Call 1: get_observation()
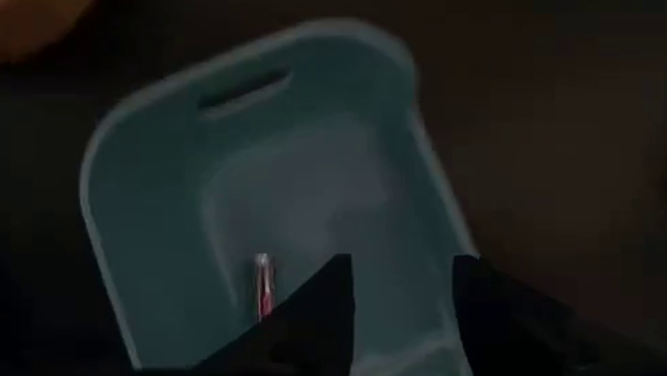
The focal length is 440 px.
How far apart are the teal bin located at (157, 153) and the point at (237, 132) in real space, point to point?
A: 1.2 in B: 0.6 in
A: 1.2 in
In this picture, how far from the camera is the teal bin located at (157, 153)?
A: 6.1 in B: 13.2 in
A: 6.1 in
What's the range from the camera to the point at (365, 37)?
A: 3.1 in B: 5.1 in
B: 5.1 in
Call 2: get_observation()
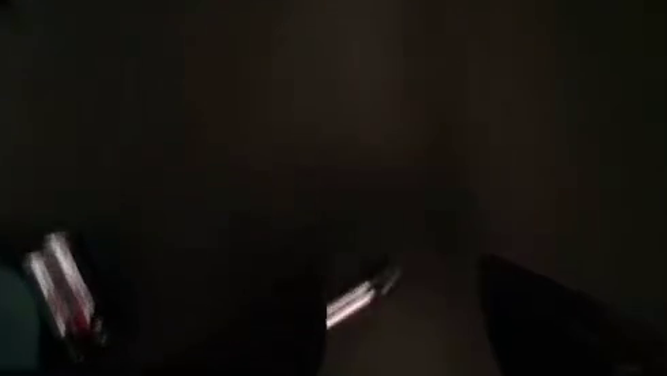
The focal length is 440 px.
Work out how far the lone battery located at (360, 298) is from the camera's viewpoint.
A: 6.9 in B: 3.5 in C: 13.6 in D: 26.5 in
A: 6.9 in
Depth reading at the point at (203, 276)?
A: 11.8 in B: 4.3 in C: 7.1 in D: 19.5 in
C: 7.1 in
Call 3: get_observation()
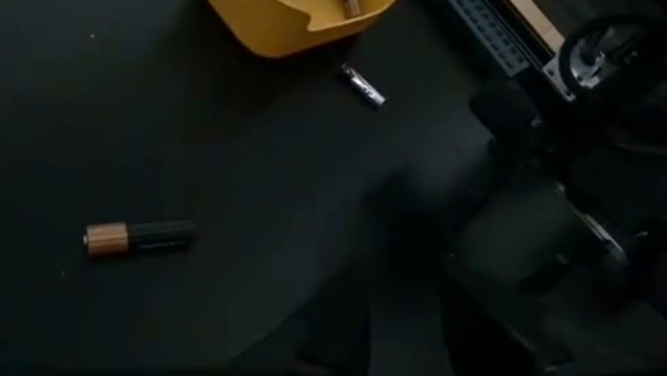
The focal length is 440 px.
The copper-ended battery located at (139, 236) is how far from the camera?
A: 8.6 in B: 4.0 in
A: 8.6 in
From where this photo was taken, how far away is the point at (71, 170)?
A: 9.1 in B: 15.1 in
A: 9.1 in
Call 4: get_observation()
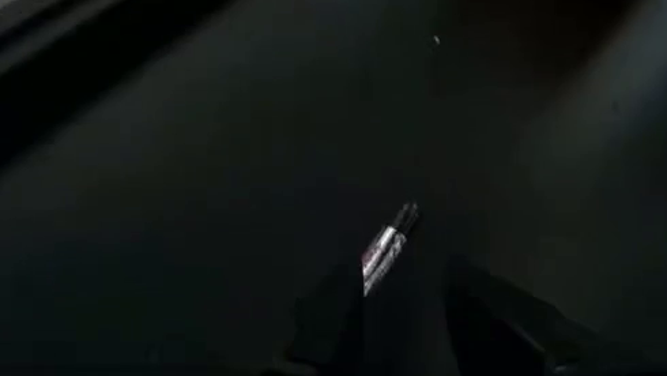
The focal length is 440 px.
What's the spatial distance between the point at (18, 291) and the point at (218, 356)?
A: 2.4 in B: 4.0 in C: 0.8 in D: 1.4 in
A: 2.4 in
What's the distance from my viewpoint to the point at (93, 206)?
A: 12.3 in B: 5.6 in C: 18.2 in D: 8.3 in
B: 5.6 in
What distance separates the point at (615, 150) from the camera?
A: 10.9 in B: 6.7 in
B: 6.7 in
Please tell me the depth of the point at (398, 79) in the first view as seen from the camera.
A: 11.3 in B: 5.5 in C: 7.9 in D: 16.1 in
B: 5.5 in
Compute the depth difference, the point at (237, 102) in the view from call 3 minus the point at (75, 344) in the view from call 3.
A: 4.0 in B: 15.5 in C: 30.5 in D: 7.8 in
A: 4.0 in
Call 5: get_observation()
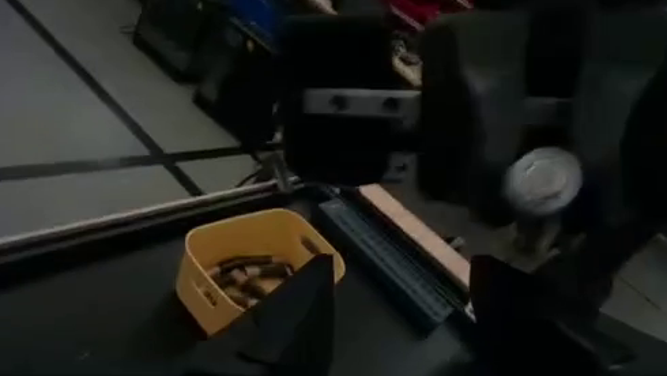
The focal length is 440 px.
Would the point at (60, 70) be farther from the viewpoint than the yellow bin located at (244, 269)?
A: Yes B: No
A: Yes
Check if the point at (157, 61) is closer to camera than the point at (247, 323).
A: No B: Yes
A: No
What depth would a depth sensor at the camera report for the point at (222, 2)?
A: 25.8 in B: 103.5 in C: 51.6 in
B: 103.5 in
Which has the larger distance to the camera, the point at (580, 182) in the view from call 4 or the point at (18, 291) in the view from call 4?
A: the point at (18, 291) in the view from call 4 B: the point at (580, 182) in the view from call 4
B: the point at (580, 182) in the view from call 4
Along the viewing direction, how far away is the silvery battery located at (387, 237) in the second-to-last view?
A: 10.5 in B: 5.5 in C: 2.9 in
B: 5.5 in
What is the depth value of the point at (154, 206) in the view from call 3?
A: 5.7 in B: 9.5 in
B: 9.5 in
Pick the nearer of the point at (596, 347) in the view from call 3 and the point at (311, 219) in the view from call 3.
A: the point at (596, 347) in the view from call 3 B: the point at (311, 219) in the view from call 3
A: the point at (596, 347) in the view from call 3
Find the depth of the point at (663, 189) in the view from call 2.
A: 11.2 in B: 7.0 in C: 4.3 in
B: 7.0 in
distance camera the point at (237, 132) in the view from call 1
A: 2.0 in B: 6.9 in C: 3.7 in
B: 6.9 in
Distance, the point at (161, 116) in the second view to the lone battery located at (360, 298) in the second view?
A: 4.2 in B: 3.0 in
A: 4.2 in
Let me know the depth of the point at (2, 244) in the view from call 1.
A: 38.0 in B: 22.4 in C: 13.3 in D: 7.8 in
D: 7.8 in
